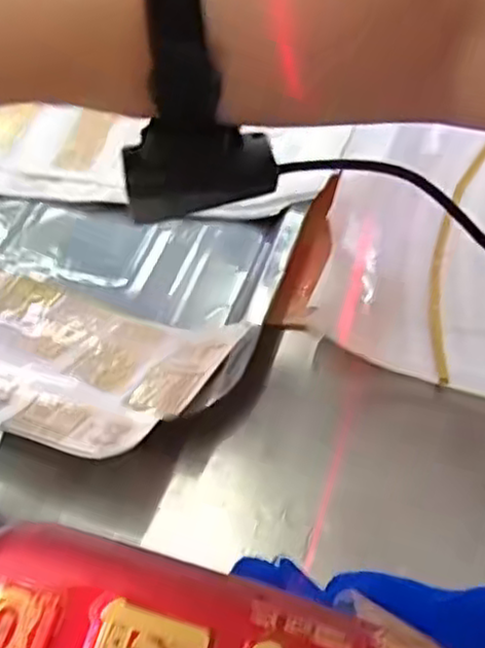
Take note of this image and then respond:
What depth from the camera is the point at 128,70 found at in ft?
0.985

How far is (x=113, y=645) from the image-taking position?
0.523ft

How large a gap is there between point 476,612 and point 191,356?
0.181 m

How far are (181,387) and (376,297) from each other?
121 mm

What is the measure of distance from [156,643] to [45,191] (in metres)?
0.370

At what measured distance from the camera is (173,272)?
1.384ft

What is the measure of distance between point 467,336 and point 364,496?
0.099m

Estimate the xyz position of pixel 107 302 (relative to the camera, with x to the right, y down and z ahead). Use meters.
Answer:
(-0.079, -0.011, 0.414)

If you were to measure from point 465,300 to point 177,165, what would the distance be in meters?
0.159

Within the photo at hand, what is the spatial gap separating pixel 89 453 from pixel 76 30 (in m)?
0.169

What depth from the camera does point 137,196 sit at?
0.333m

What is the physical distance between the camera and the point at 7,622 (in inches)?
6.24

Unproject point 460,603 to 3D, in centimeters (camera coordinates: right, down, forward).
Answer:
(8.0, 10.3, 25.7)

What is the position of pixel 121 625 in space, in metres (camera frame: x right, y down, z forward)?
(-0.029, 0.073, 0.163)

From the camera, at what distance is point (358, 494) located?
33.0 cm

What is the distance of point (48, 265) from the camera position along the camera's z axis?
1.430 feet

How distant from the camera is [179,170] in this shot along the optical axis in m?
0.329

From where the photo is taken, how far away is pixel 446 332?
0.370 metres
